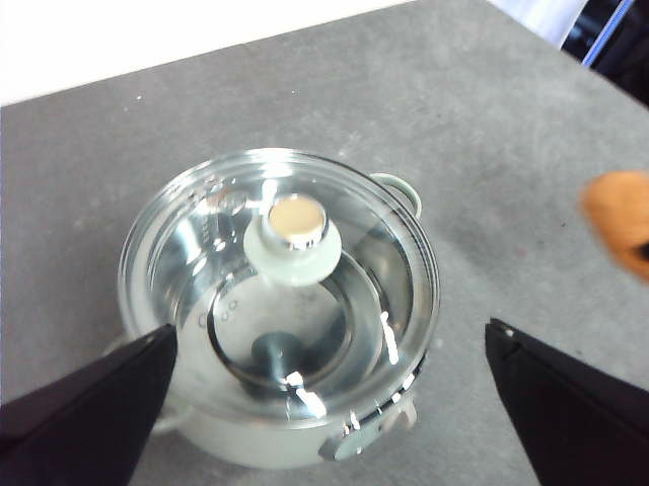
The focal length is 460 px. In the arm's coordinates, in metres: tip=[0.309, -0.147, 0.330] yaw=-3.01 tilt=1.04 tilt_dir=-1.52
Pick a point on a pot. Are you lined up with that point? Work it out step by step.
Pot: at (295, 426)
Spot straight below the gripper: below the picture
Gap right in the picture ≈ -0.001 m
Gap up in the picture ≈ 0.030 m
Picture right, in the arm's axes = (cos(yaw), sin(yaw)) = (cos(-3.01), sin(-3.01)) = (-0.991, -0.131)
Picture up, in the arm's axes = (-sin(yaw), cos(yaw)) = (0.131, -0.991)
Move = gap right × picture right + gap up × picture up = -0.001 × (-0.991, -0.131) + 0.030 × (0.131, -0.991) = (0.005, -0.030) m
Goal = tip + move = (0.309, -0.147) + (0.005, -0.030) = (0.314, -0.177) m
Distance to move = √(0.005² + (-0.030)²) = 0.030 m
Lined up (within 0.02 m)? 0.030 ≥ 0.02, so no
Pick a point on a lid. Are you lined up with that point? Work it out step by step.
Lid: at (279, 294)
Spot straight below the gripper: below the picture
Gap right in the picture ≈ -0.019 m
Gap up in the picture ≈ 0.196 m
Picture right, in the arm's axes = (cos(yaw), sin(yaw)) = (cos(-3.01), sin(-3.01)) = (-0.991, -0.131)
Picture up, in the arm's axes = (-sin(yaw), cos(yaw)) = (0.131, -0.991)
Move = gap right × picture right + gap up × picture up = -0.019 × (-0.991, -0.131) + 0.196 × (0.131, -0.991) = (0.045, -0.192) m
Goal = tip + move = (0.309, -0.147) + (0.045, -0.192) = (0.354, -0.339) m
Distance to move = √(0.045² + (-0.192)²) = 0.197 m
Lined up (within 0.02 m)? 0.197 ≥ 0.02, so no
